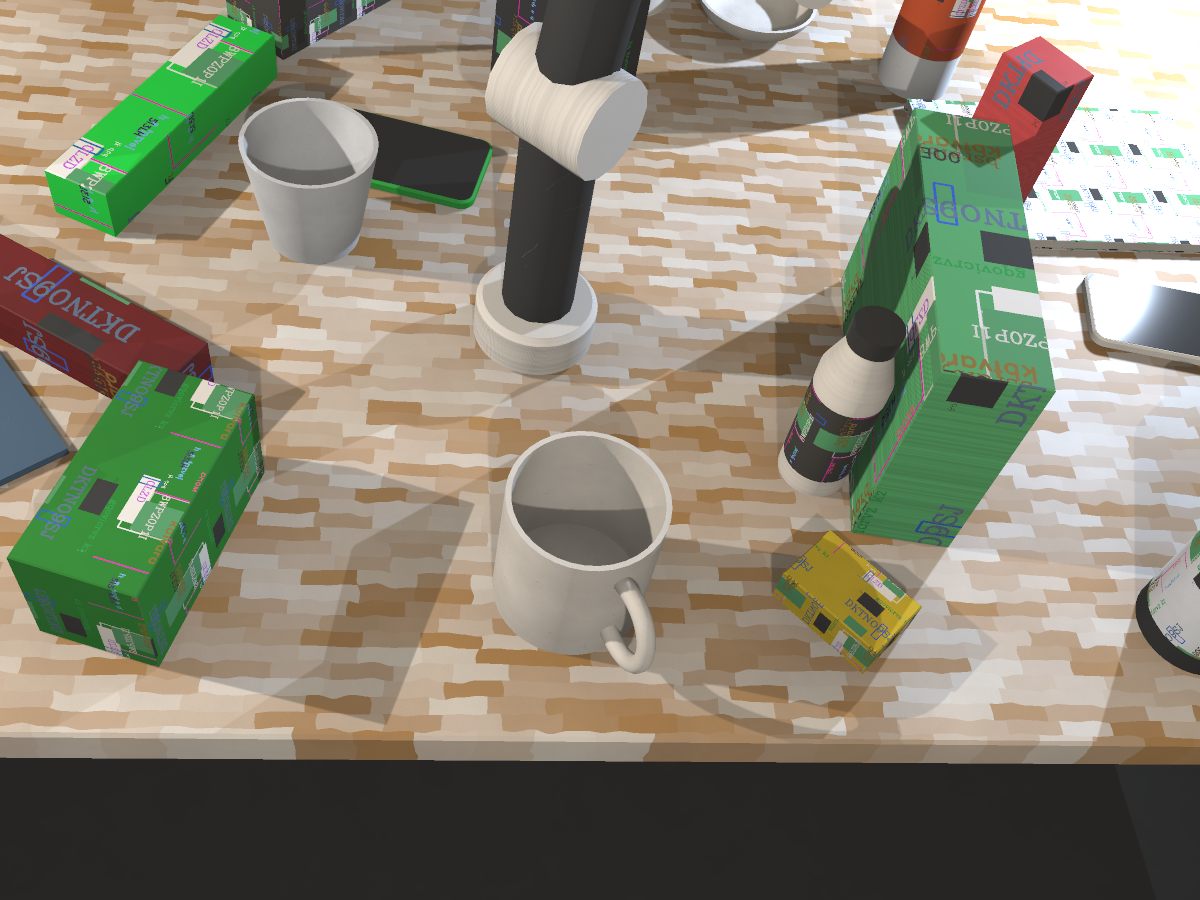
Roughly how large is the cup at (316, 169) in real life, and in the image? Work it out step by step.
Actual size ~ 10.4 cm
Opposite edges: (293, 99), (345, 255)
Apparent size = sqrt((345 - 293)**2 + (255 - 99)**2) = 164 px
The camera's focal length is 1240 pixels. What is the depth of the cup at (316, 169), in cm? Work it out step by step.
Depth = focal length * actual size / apparent size = 1240 * 10.4 / 164 = 78.6 cm
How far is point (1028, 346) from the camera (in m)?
0.654
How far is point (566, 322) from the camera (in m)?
0.778
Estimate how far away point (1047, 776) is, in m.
1.701
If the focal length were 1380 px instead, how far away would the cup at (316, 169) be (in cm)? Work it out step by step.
Depth = focal length * actual size / apparent size = 1380 * 10.4 / 164 = 87.5 cm
